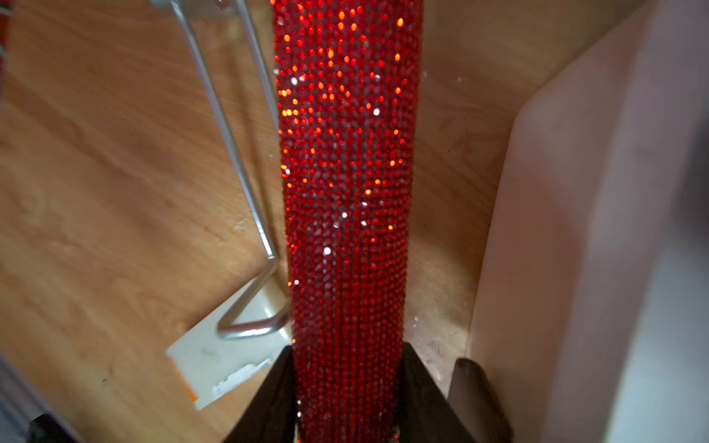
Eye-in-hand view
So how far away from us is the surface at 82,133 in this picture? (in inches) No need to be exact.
Approx. 8 inches

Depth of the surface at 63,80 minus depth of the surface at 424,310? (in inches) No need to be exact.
Approx. 3 inches

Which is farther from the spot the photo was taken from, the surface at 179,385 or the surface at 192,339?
The surface at 179,385

